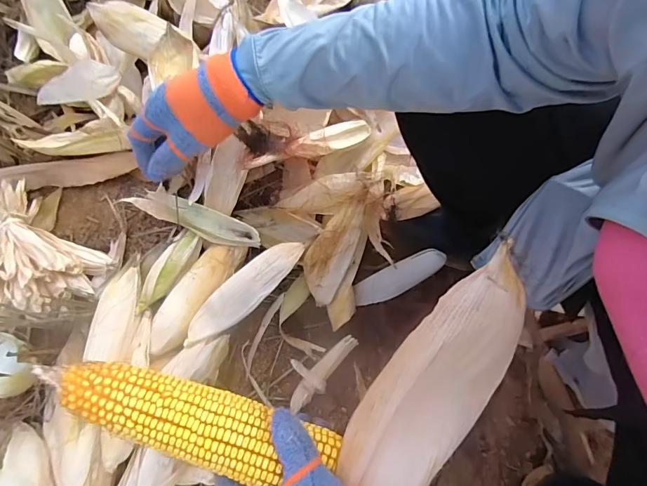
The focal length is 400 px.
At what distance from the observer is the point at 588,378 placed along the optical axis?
519 millimetres

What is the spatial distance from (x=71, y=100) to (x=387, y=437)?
860 mm

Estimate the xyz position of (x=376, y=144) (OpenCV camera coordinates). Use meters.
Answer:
(0.098, -0.183, 0.741)

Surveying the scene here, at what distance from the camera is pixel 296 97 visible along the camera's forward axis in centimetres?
31.4

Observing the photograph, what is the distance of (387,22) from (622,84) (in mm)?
155

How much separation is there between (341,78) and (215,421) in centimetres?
27.1

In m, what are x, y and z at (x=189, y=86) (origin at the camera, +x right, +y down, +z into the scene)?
(-0.107, -0.125, 0.319)

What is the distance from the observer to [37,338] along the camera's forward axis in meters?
0.619

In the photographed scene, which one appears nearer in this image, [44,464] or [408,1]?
[408,1]

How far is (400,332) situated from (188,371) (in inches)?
14.06

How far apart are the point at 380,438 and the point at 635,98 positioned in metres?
0.264

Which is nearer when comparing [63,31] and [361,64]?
[361,64]

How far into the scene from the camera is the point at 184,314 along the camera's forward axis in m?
0.644

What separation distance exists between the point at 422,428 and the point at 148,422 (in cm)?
19.6

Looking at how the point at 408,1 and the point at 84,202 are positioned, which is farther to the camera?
the point at 84,202

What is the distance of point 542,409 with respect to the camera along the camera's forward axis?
0.571m

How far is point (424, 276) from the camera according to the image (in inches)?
27.05

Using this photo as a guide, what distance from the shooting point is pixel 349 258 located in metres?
0.666

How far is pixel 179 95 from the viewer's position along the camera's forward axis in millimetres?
321

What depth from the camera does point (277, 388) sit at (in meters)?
0.693

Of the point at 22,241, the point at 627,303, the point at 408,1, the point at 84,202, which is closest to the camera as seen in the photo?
the point at 627,303

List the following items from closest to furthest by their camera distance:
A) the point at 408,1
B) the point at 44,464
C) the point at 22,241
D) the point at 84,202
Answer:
the point at 408,1 → the point at 44,464 → the point at 22,241 → the point at 84,202

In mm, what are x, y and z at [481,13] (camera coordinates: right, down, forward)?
(110, -159, 277)
